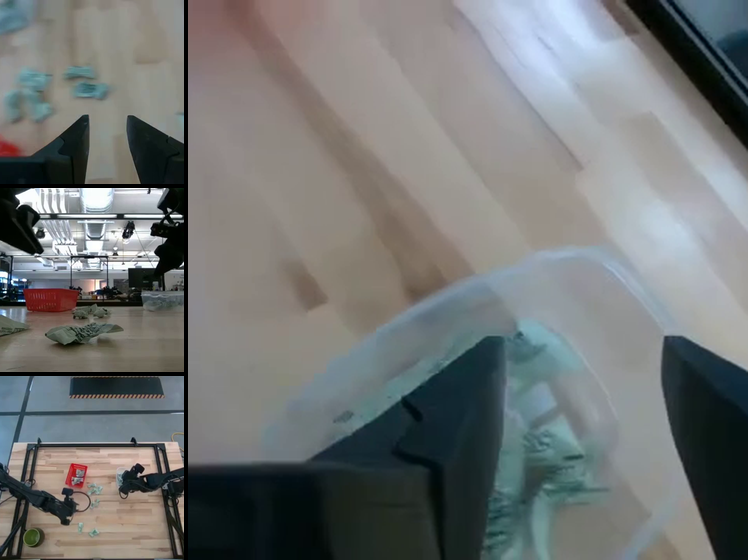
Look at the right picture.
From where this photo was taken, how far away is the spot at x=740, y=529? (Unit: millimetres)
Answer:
69 millimetres
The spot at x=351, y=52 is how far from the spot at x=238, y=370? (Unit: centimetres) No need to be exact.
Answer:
16 centimetres
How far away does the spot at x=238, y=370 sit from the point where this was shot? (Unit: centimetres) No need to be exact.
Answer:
18 centimetres
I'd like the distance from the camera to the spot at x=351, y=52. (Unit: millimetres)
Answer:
252 millimetres
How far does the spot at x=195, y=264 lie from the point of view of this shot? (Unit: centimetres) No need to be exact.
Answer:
19 centimetres
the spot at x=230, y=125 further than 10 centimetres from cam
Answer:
Yes
